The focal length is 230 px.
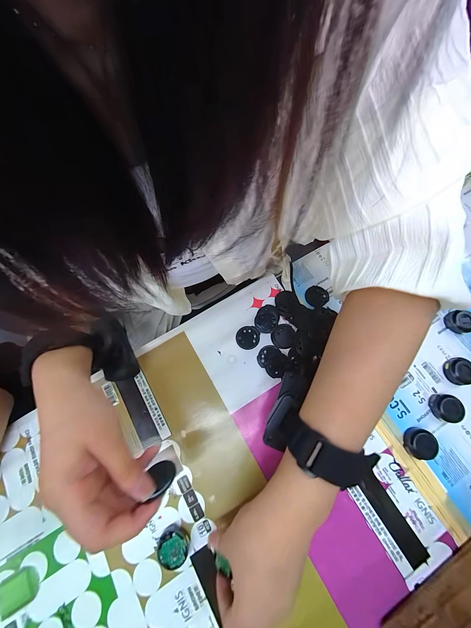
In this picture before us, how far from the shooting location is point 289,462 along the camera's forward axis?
169 mm

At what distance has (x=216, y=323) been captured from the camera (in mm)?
301

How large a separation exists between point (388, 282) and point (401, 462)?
0.23 m

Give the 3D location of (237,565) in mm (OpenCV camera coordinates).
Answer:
(1, 179, 164)

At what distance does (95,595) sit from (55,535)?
0.226 ft

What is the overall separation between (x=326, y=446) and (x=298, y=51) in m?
0.20

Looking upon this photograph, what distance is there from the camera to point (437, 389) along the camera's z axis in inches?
10.71

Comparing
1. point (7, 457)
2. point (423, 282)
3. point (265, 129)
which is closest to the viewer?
point (265, 129)

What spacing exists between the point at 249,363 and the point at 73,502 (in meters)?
0.19

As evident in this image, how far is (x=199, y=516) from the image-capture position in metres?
0.24

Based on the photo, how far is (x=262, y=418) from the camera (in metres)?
0.26

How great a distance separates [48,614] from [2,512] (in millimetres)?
105

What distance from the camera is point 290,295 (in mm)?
309

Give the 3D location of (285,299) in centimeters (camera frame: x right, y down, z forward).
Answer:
(6.7, -2.0, 30.7)

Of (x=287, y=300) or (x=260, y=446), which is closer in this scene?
(x=260, y=446)

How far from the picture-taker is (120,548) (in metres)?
0.23

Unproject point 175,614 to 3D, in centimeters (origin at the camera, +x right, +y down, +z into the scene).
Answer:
(-5.6, 28.3, 21.6)

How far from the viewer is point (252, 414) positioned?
0.27 m

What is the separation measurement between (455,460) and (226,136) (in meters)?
0.38

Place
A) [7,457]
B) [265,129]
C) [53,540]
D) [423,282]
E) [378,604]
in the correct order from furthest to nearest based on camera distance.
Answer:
[7,457]
[53,540]
[378,604]
[423,282]
[265,129]

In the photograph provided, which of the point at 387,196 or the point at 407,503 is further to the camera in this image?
the point at 407,503

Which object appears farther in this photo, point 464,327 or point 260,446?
point 464,327

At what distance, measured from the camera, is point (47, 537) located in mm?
238
